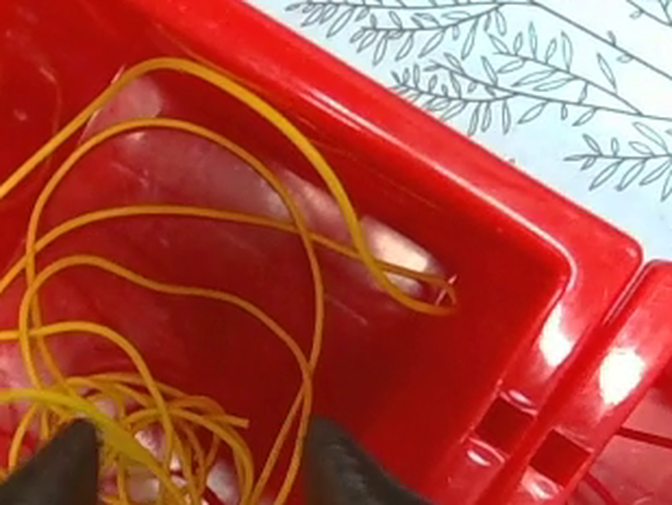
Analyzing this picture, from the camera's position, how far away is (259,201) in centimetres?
20.9

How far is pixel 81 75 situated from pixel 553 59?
0.372 ft

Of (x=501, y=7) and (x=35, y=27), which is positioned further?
(x=501, y=7)

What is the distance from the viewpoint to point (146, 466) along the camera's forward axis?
18.8 centimetres

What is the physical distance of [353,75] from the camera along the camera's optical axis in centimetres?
13.8

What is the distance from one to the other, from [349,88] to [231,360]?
94 millimetres

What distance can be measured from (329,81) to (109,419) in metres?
0.096

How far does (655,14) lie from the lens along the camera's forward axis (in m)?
0.217

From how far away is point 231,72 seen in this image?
0.454 ft

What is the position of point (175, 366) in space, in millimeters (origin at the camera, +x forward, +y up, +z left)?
(210, -29, 40)

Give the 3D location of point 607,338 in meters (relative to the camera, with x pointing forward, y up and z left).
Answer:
(0.138, -0.014, -0.041)

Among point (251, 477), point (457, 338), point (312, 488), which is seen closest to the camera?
point (312, 488)

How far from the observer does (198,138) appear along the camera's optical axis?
0.207 meters

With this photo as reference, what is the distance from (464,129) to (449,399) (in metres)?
0.085

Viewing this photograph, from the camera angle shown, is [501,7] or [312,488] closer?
[312,488]

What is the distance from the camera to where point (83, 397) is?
194mm

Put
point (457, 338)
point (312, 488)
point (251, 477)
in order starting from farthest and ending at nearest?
point (251, 477) > point (457, 338) > point (312, 488)

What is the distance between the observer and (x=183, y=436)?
197 mm

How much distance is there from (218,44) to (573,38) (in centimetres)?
11.0

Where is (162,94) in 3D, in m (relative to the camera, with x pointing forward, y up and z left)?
(0.202, 0.037, 0.041)

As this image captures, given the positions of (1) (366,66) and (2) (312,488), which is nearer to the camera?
(2) (312,488)

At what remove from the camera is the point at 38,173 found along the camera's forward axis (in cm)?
19.4

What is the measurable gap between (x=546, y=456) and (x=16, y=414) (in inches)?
5.25
